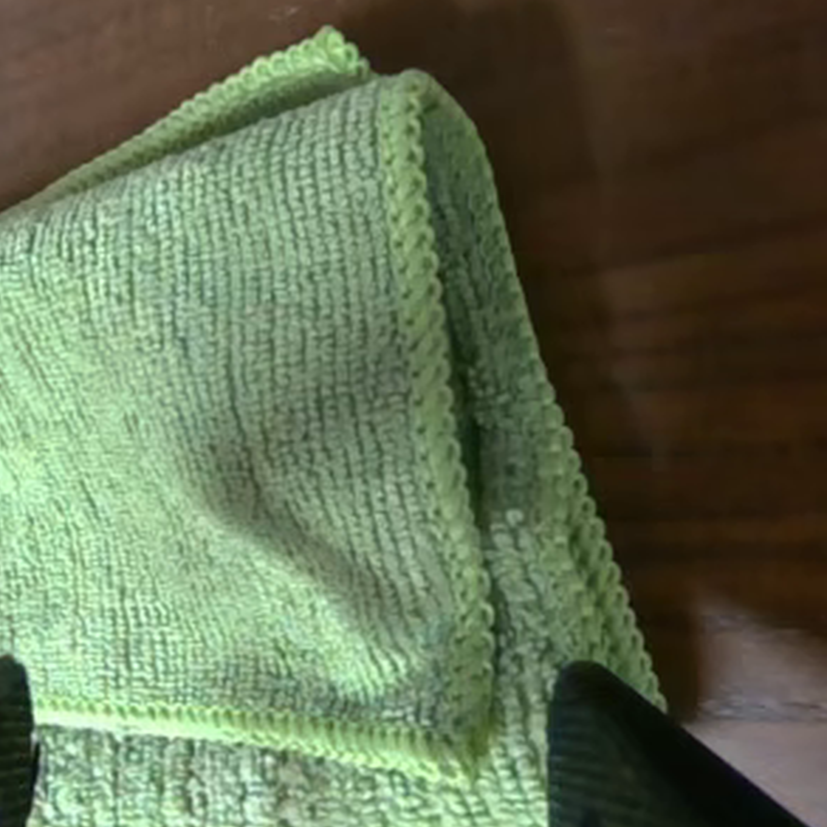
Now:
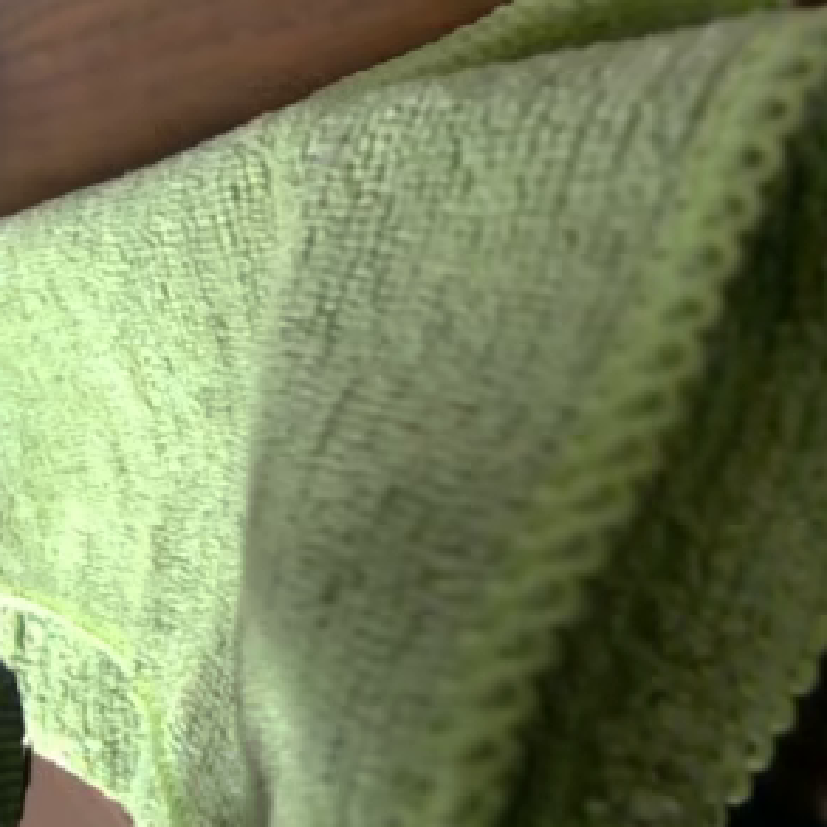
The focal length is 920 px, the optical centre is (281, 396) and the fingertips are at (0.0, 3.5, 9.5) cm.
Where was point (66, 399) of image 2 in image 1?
out of view
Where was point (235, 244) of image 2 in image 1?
out of view
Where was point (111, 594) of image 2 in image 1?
out of view
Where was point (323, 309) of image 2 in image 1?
[163, 322]
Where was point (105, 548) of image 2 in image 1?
out of view
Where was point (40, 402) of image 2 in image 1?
out of view
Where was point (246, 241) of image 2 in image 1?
[8, 299]
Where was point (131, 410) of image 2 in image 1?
out of view
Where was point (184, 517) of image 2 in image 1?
[0, 536]
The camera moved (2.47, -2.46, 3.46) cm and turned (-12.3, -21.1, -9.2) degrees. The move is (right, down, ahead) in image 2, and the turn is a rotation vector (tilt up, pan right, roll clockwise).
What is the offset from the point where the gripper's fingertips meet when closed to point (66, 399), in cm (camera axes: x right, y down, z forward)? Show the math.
In image 1: out of view, so can't triangulate
Estimated depth ≈ 15.9 cm
Right of the camera = (x - centre x) × depth / focal length = (66 - 281) × 15.9 / 920 = -3.7 cm
Down from the camera = (y - centre y) × depth / focal length = (399 - 396) × 15.9 / 920 = 0.1 cm
From the fingertips = (right, down, depth) - fingertips = (-3.7, 0.1, 15.9) - (0.0, 3.5, 9.5) = (-3.7, -3.4, 6.4) cm
Between the fingers? no
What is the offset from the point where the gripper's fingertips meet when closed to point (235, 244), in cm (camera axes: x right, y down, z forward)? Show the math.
In image 1: out of view, so can't triangulate
Estimated depth ≈ 11.2 cm
Right of the camera = (x - centre x) × depth / focal length = (235 - 281) × 11.2 / 920 = -0.6 cm
Down from the camera = (y - centre y) × depth / focal length = (244 - 396) × 11.2 / 920 = -1.9 cm
From the fingertips = (right, down, depth) - fingertips = (-0.6, -1.9, 11.2) - (0.0, 3.5, 9.5) = (-0.6, -5.4, 1.7) cm
Between the fingers? no
